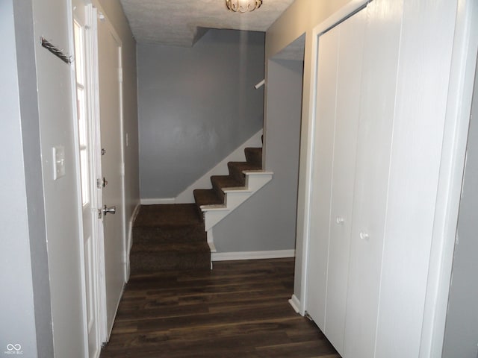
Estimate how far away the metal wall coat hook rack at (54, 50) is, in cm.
116.5
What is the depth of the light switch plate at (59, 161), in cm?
119.2
